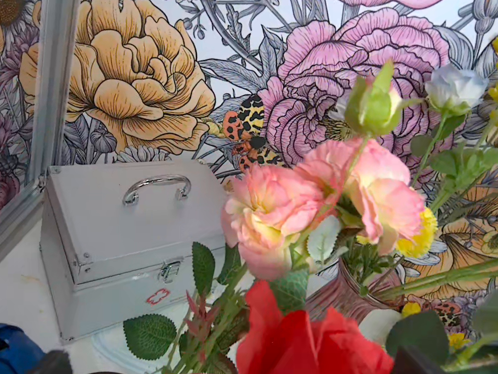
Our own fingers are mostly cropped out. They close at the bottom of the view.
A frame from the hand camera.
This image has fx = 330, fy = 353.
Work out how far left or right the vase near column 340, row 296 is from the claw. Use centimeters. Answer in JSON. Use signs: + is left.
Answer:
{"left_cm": -14.6}
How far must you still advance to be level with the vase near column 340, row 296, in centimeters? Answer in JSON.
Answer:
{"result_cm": 28.5}
